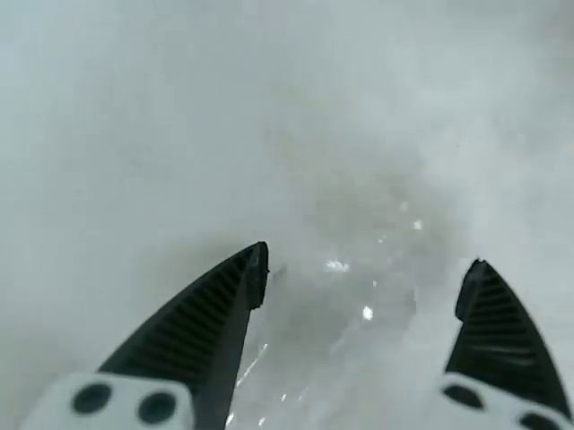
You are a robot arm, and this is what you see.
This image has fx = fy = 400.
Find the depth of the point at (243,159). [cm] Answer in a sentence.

The distance between the lens and the point at (243,159) is 14.1 centimeters.

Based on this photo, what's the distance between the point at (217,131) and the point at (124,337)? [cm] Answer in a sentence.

The vector from the point at (217,131) to the point at (124,337) has a length of 9.4 centimeters.

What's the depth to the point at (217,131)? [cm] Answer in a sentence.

The z-distance from the camera to the point at (217,131) is 14.1 centimeters.

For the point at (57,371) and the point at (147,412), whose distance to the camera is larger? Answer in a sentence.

Given the point at (57,371) and the point at (147,412), the farther one from the lens is the point at (57,371).

